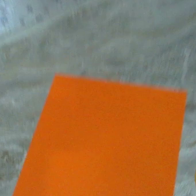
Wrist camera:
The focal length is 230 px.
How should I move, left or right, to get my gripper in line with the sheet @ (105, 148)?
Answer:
Right
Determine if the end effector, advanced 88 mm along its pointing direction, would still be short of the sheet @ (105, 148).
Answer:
Yes
